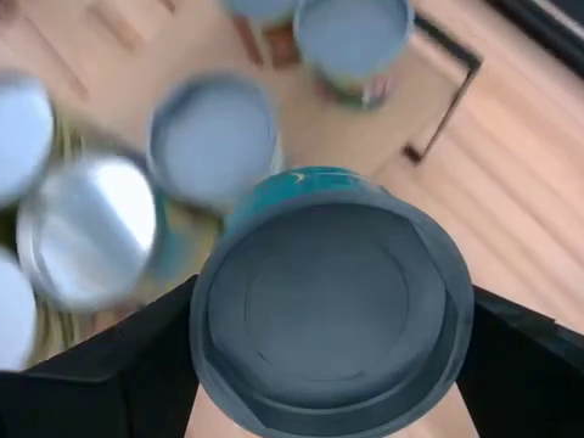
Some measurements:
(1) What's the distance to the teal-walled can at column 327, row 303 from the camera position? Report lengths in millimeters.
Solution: The camera is 93 millimeters from the teal-walled can at column 327, row 303.
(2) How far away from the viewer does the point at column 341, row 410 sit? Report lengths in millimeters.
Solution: Estimated at 97 millimeters.
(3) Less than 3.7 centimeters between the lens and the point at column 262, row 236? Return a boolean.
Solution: False
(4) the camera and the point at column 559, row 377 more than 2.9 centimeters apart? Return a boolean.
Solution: True
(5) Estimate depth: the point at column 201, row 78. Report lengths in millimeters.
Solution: Approximately 192 millimeters.
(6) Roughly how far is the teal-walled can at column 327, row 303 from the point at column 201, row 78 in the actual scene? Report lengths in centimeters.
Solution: The distance is about 14.3 centimeters.
